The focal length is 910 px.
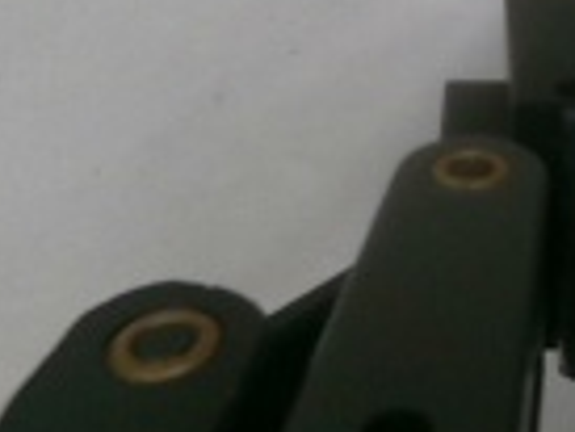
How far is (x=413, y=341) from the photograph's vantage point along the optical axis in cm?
6.3

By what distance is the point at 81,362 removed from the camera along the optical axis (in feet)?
0.23

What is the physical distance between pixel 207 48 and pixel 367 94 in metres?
0.03

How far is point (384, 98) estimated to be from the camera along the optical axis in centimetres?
14.6

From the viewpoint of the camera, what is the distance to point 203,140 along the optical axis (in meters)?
0.15

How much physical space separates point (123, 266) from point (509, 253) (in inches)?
3.66

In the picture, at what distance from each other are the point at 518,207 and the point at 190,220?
0.08 metres

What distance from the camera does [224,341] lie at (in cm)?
6.9

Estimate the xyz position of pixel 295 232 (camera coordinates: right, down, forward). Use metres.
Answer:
(0.002, 0.002, 0.146)

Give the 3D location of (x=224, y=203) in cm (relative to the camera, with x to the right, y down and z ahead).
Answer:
(-0.9, -0.2, 15.1)

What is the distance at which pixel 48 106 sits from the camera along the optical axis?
0.537ft

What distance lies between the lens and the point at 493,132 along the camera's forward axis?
93 millimetres

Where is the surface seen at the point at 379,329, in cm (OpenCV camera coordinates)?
(0.7, 0.8, 6.5)

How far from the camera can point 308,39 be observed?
0.15 m

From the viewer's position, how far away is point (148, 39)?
16.1 cm
